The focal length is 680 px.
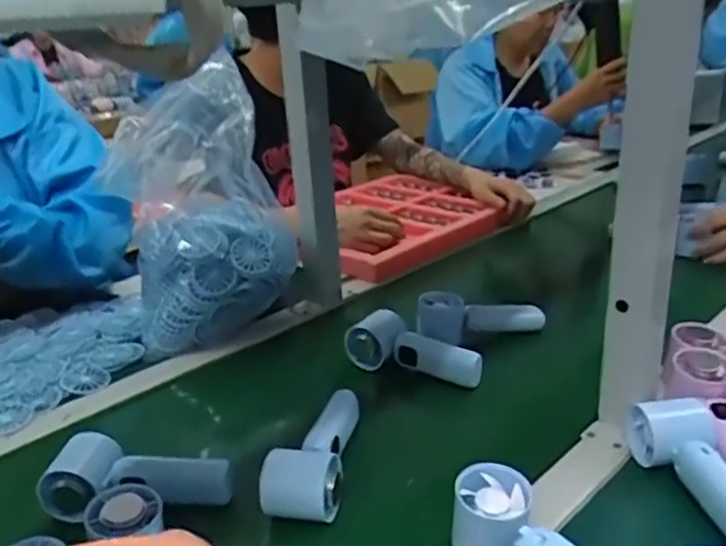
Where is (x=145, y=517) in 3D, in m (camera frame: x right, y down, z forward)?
(-0.163, 0.183, 0.506)

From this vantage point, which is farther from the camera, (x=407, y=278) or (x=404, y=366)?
(x=407, y=278)

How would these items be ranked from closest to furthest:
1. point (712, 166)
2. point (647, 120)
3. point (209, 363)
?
point (647, 120)
point (209, 363)
point (712, 166)

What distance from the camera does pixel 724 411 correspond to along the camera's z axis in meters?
0.592

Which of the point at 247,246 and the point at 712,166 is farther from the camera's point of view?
the point at 712,166

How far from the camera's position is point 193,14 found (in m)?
0.251

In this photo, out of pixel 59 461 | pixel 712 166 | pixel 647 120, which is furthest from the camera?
pixel 712 166

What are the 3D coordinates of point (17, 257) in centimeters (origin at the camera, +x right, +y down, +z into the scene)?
(-43.9, -2.0, 86.0)

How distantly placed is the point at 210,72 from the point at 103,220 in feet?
1.032

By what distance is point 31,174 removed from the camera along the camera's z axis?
92.6 centimetres

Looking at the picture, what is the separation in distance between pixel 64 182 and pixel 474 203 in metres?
0.715

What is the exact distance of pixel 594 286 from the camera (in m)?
1.336

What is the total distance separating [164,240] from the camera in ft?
2.609

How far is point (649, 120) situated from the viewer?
0.769 metres

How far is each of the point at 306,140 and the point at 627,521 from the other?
524 mm

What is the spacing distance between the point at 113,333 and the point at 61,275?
118mm

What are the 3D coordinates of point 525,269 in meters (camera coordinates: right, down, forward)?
(0.335, -0.007, 1.393)

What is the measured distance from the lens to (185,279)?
80.0 centimetres

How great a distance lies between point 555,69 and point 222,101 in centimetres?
116.3

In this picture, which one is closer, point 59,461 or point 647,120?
point 59,461

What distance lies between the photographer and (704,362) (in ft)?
2.076

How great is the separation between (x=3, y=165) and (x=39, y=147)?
0.053 meters

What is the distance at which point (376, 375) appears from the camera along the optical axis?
77.6 cm
